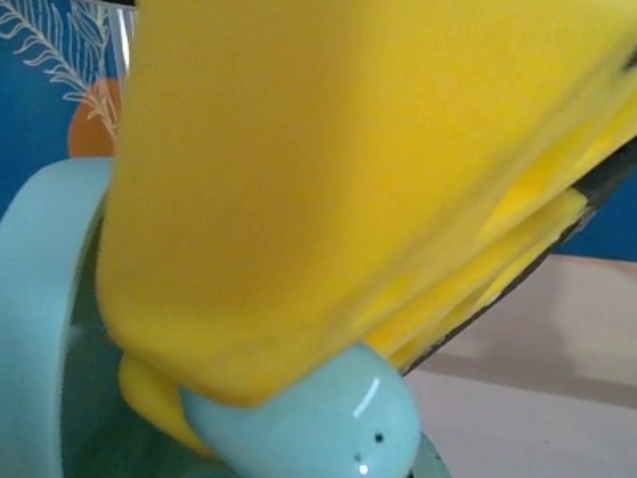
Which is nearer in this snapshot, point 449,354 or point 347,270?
point 347,270

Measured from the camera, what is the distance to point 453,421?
1.976 feet

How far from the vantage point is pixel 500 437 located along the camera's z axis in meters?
0.576

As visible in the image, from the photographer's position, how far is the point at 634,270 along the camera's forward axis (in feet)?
2.108

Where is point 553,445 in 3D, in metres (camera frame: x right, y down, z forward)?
(0.213, 0.187, 0.563)

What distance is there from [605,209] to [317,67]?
663mm

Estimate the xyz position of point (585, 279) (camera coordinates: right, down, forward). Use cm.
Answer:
(27.8, 4.3, 66.5)

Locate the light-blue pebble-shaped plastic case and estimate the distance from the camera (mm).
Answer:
(16, 373), 45 mm

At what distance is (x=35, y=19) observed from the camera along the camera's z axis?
2.197ft

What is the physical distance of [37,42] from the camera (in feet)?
2.210

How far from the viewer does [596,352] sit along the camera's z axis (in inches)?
26.89

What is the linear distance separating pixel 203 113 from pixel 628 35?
25 millimetres

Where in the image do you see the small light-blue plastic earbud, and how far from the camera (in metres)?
(319, 445), 0.046 metres

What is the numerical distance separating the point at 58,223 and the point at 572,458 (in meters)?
0.586

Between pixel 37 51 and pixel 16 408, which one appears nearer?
pixel 16 408

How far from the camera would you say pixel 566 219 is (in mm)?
85

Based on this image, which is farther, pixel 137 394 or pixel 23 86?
pixel 23 86

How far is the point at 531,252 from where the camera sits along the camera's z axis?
0.276ft
